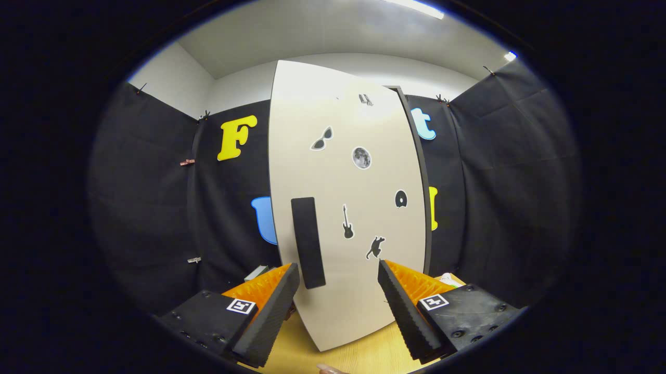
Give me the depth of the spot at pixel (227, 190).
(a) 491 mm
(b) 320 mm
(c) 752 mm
c
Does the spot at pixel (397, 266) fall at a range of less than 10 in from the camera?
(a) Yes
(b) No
a
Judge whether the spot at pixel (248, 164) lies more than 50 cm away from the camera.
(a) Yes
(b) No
a
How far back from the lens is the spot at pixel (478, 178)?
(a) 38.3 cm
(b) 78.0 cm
b
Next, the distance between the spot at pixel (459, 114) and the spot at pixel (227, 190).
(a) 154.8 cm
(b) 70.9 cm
a
